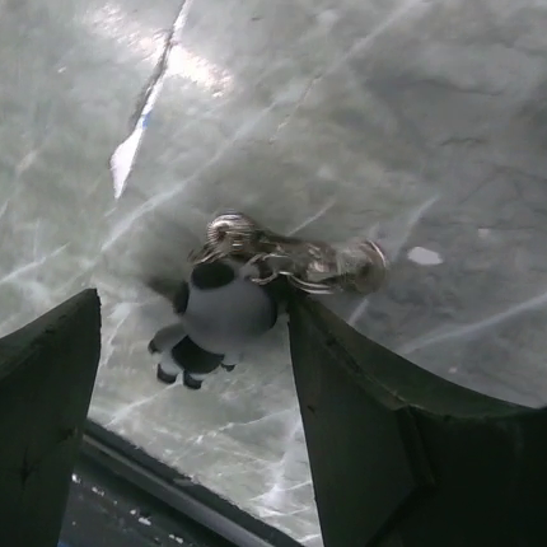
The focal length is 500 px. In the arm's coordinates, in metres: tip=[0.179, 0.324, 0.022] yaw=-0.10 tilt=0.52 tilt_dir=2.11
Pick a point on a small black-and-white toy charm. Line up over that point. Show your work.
Small black-and-white toy charm: pixel (223, 311)
Where the gripper would land: (195, 301)
Gap right in the image: about 0.012 m
Gap up in the image: about 0.004 m
Image right, in the arm's axes = (cos(yaw), sin(yaw)) = (cos(-0.10), sin(-0.10)) = (0.995, -0.100)
Image up, in the arm's axes = (-sin(yaw), cos(yaw)) = (0.100, 0.995)
Move = gap right * image right + gap up * image up = 0.012 * (0.995, -0.100) + 0.004 * (0.100, 0.995) = (0.012, 0.003) m
Target = tip + move = (0.179, 0.324) + (0.012, 0.003) = (0.191, 0.327) m
Distance to move = sqrt(0.012^2 + 0.003^2) = 0.012 m
Lined up before the move (within 0.02 m)? 0.012 < 0.02, so yes
